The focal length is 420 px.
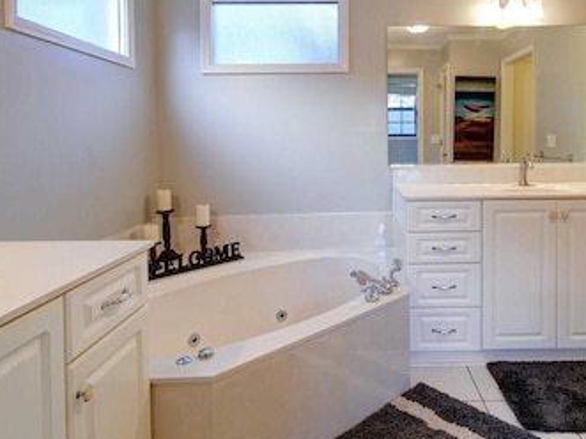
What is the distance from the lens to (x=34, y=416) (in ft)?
3.30

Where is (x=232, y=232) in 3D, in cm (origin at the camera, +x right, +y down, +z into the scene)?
(-34, 5, 273)

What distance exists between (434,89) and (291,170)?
1037 mm

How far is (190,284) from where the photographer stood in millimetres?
2298

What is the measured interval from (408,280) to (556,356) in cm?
90

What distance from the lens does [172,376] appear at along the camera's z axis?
1.43 m

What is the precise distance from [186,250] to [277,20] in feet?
5.02

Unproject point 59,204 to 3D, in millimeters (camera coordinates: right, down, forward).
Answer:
(-929, -91, 1905)

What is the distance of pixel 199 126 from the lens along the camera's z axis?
2.64 meters

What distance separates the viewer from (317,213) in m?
2.66

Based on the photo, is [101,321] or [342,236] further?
[342,236]

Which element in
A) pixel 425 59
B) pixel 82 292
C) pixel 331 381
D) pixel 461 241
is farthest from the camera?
pixel 425 59

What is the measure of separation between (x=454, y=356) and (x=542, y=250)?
2.31 feet

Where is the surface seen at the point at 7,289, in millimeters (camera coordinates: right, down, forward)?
(-580, 128, 1024)

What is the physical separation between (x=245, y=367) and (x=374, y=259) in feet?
3.81

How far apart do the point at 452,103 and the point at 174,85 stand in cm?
173

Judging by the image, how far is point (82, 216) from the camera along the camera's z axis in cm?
206

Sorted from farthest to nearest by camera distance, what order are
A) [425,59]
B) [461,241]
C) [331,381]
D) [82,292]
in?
[425,59], [461,241], [331,381], [82,292]

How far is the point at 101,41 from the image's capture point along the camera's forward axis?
85.7 inches

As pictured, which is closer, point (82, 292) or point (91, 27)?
point (82, 292)

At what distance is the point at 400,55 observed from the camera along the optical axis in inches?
93.8

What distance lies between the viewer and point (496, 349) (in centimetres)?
212

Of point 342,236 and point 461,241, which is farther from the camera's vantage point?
point 342,236
